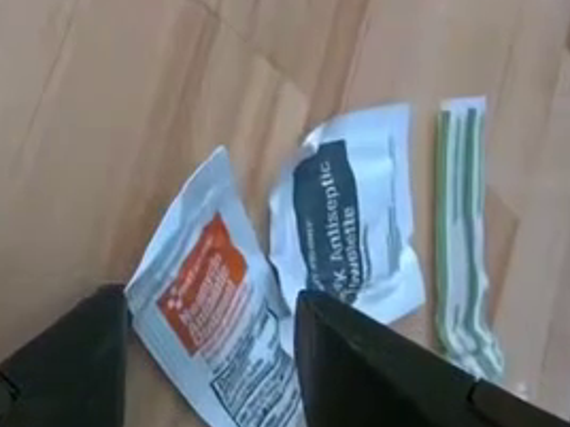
(1) I want to know how far the green-striped strip near <460, 236> is from the camera. Measure in millimeters. A rough figure will do.
Solution: Approximately 206 mm
(2) between point <500, 156> and the red-marked packet near <213, 332> which is further from camera
Solution: Point <500, 156>
(3) How far away does point <315, 56> sit from the point where this was shot? Measure in millimeters. A rough figure will do.
Solution: Approximately 150 mm
(4) Tell me how much more distant point <13, 192> is than point <415, 391>. Measure in millimeters. A rough figure will do.
Solution: Approximately 20 mm
(5) How far does the green-striped strip near <460, 236> sit from the red-marked packet near <213, 332>? Measure in millimeters. A rough figure will do.
Solution: Approximately 101 mm
(6) Quick one: depth of point <230, 185>? Measure in millimeters. A rough figure will do.
Solution: Approximately 129 mm
(7) Is the separation between point <371, 11> and the camera under 80 mm?
Solution: No
